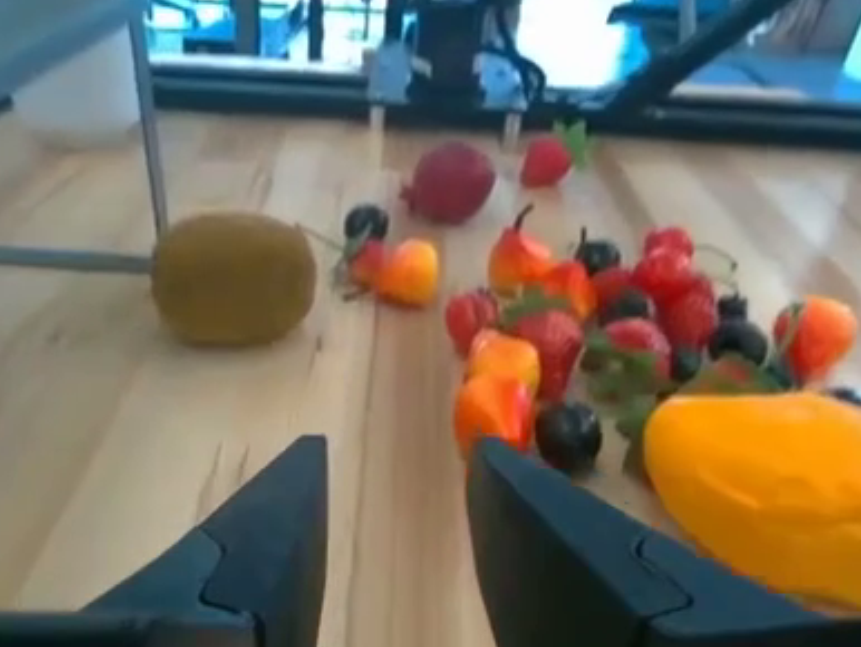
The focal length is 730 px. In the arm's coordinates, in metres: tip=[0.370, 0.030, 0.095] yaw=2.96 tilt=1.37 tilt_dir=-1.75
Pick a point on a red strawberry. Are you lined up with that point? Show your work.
Red strawberry: at (549, 326)
Where the gripper would land, going straight down: below the image
Gap right in the image ≈ 0.073 m
Gap up in the image ≈ 0.170 m
Image right, in the arm's axes = (cos(yaw), sin(yaw)) = (cos(2.96), sin(2.96)) = (-0.984, 0.181)
Image up, in the arm's axes = (-sin(yaw), cos(yaw)) = (-0.181, -0.984)
Move = gap right × image right + gap up × image up = 0.073 × (-0.984, 0.181) + 0.170 × (-0.181, -0.984) = (-0.103, -0.154) m
Goal = tip + move = (0.370, 0.030) + (-0.103, -0.154) = (0.267, -0.124) m
Distance to move = √((-0.103)² + (-0.154)²) = 0.185 m
Lined up (within 0.02 m)? 0.185 ≥ 0.02, so no
